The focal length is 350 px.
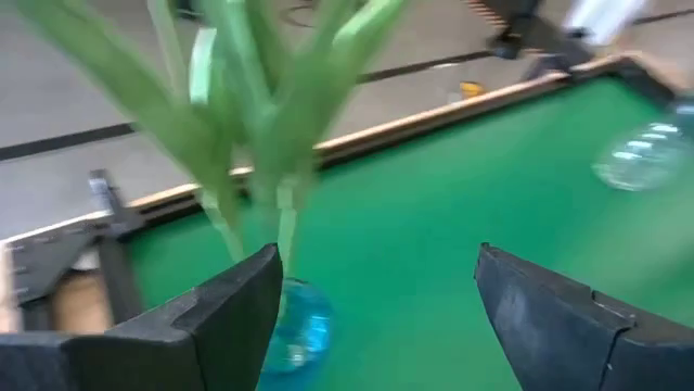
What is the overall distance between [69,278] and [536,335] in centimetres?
33.8

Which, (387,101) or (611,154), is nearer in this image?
(611,154)

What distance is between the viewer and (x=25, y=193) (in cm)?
121.9

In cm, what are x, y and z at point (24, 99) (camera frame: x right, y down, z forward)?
(-136.9, -41.8, 146.2)

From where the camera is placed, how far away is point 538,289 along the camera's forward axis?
0.249 ft

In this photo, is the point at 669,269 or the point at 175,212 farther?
the point at 669,269

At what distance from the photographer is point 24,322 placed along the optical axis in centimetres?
25.0

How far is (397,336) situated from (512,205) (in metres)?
0.220

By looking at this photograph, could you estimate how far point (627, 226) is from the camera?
0.429 metres

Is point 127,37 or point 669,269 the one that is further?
point 127,37

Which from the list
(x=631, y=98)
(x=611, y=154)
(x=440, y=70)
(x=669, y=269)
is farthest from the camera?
(x=440, y=70)

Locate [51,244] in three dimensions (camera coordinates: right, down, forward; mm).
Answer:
(-246, 38, 287)

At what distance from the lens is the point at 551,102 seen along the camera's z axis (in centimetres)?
55.9

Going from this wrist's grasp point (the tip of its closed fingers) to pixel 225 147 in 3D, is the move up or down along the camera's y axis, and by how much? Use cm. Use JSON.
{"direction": "up", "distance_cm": 4.2}

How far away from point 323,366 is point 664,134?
48.9 centimetres

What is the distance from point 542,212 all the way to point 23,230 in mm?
1493

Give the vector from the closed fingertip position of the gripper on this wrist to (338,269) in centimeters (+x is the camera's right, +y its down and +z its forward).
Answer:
(-2.1, 4.8, 22.6)

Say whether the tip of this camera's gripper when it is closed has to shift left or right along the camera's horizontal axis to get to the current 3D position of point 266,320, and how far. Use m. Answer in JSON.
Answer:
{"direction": "left", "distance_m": 0.032}

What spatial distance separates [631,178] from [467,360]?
35.7cm

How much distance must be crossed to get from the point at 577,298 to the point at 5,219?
5.280 feet

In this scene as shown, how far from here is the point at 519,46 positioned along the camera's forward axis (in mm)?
2405

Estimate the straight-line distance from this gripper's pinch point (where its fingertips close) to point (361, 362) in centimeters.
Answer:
21.3

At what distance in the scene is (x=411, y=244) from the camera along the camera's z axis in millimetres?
364

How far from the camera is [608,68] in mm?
645

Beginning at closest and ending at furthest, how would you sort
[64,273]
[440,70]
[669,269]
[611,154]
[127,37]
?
[64,273], [669,269], [611,154], [127,37], [440,70]

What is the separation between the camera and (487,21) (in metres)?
2.532

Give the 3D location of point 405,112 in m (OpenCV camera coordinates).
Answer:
(0.284, -0.447, 1.820)
